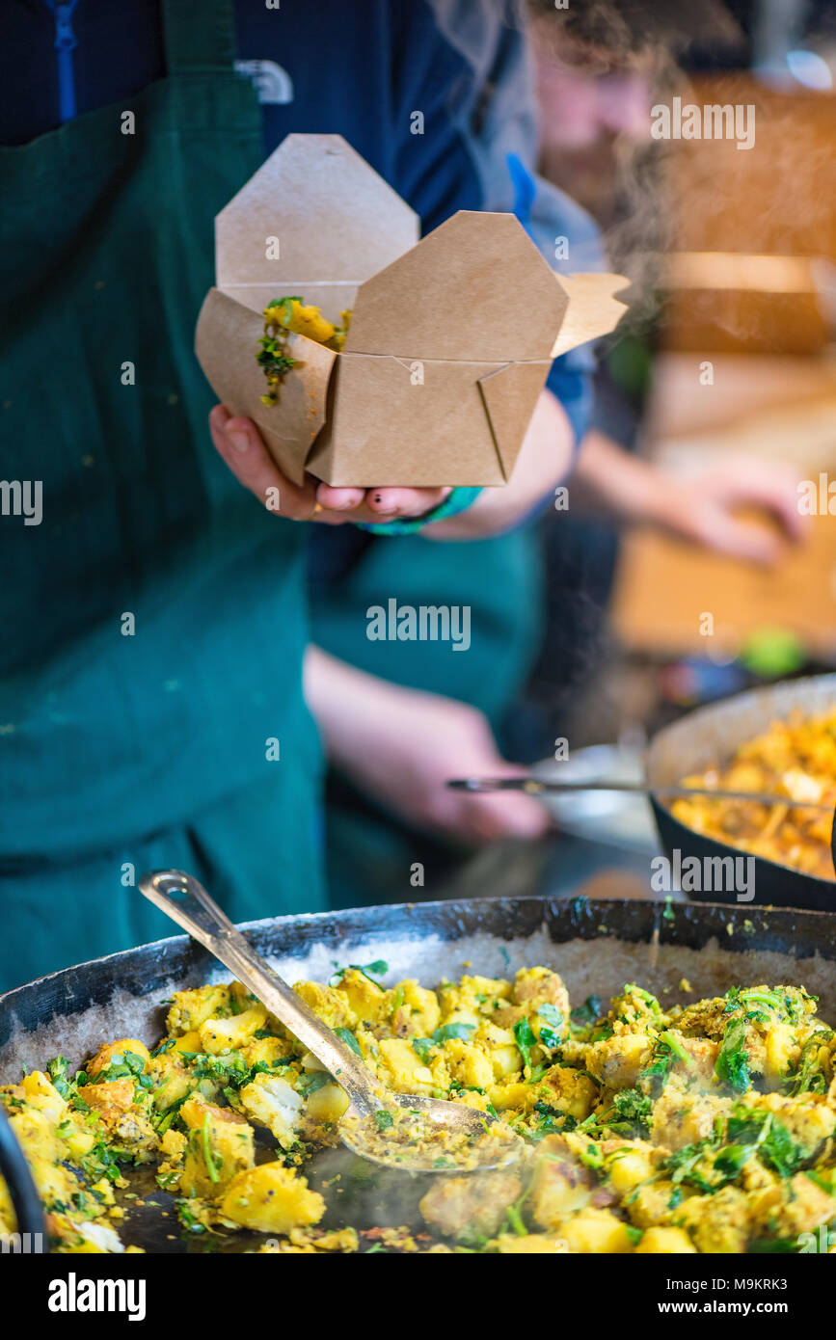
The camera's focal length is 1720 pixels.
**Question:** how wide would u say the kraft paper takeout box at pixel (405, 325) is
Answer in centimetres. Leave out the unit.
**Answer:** 16.3

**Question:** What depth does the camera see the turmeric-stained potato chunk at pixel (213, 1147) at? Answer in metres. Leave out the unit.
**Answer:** 0.763

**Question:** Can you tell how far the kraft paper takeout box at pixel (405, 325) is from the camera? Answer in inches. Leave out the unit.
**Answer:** 34.8

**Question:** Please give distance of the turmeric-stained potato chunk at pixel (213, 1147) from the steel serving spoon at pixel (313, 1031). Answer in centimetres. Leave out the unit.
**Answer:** 7.5

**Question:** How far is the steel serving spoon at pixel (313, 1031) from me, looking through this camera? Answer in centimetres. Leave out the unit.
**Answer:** 81.0

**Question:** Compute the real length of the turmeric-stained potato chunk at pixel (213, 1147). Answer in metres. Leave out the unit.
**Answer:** 0.042

